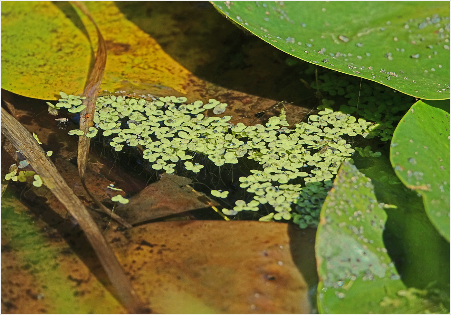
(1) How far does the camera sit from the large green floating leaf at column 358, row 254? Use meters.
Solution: 0.135
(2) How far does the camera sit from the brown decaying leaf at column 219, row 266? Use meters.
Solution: 0.143
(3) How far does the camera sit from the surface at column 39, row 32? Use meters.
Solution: 0.223
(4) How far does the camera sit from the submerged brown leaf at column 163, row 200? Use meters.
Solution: 0.159
